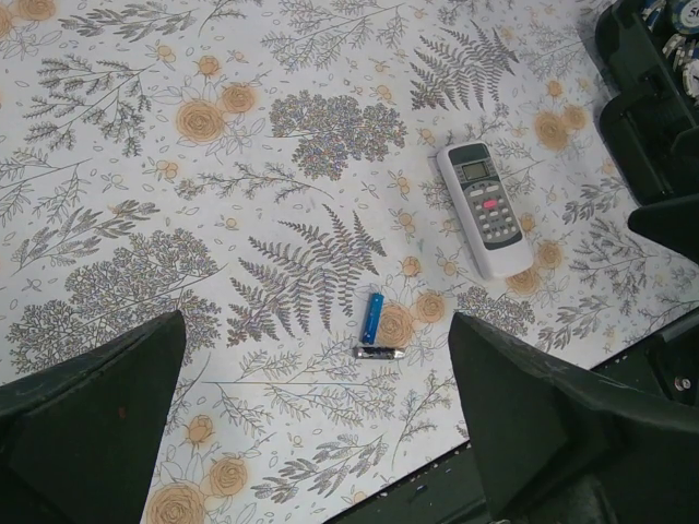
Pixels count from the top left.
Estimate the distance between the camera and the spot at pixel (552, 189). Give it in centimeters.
Approximately 49.6 cm.
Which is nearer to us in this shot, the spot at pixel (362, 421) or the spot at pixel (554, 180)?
The spot at pixel (362, 421).
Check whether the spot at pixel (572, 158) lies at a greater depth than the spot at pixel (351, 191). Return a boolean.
True
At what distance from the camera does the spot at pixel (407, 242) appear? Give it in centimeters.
Approximately 42.6 cm.
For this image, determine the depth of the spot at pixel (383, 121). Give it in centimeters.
Approximately 45.0 cm.
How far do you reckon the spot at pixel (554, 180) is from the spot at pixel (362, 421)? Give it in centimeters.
Approximately 32.0 cm.
